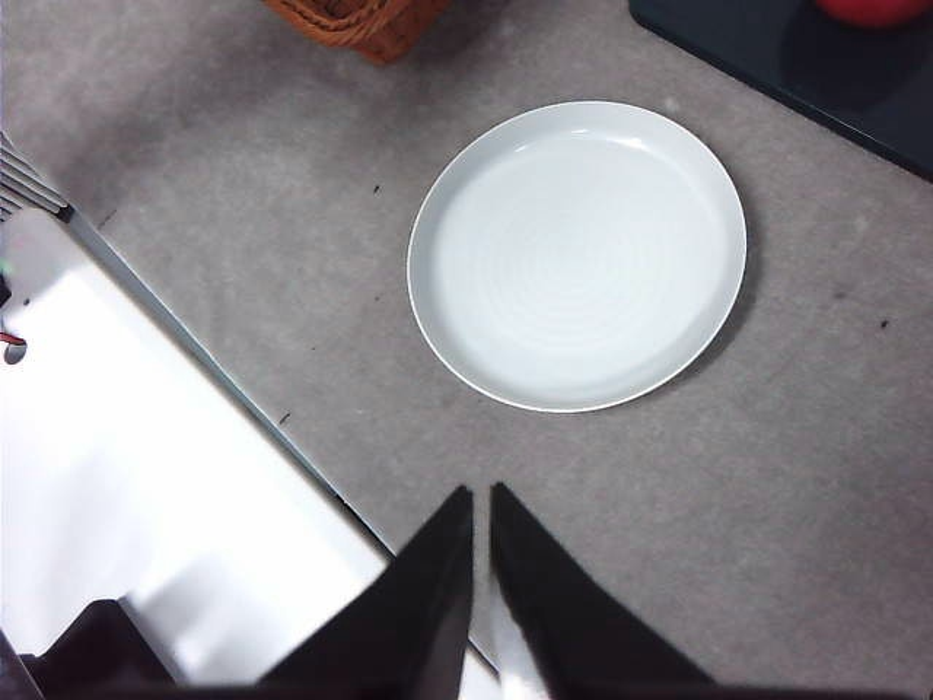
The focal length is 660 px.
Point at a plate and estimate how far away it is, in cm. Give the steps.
Location: (439, 312)
Endpoints: (407, 257), (747, 257)
Size in pixels = 747 - 407 = 340 px
True size ~ 18.7 cm
Depth = focal length * true size / size in pixels = 660 * 18.7 / 340 = 36.3 cm
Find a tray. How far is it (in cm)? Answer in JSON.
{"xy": [758, 50], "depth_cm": 37.9}
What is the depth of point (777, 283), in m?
0.344
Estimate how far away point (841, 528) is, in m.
0.304
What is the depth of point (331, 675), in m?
0.067
